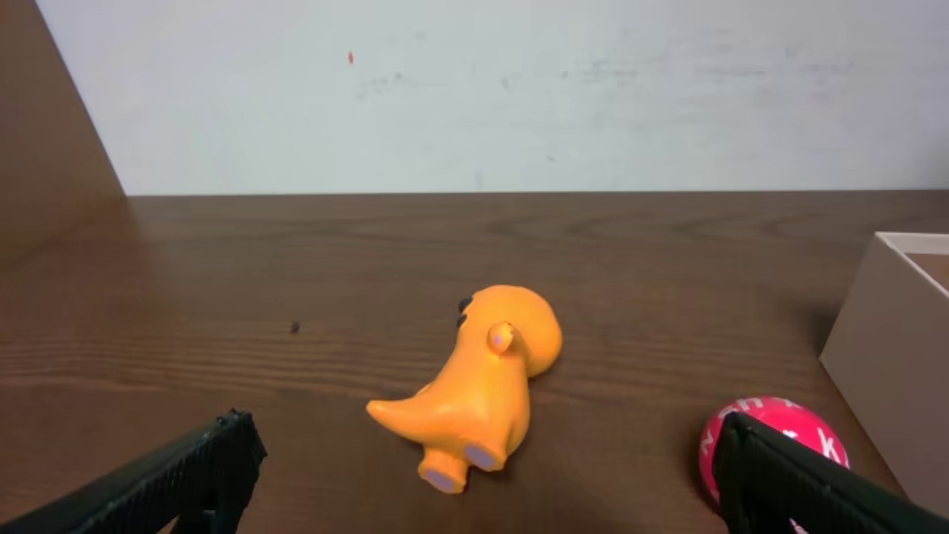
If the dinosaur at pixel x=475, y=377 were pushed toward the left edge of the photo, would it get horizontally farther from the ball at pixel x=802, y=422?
yes
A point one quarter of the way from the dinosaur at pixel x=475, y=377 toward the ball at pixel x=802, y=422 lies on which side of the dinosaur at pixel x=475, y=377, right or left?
right
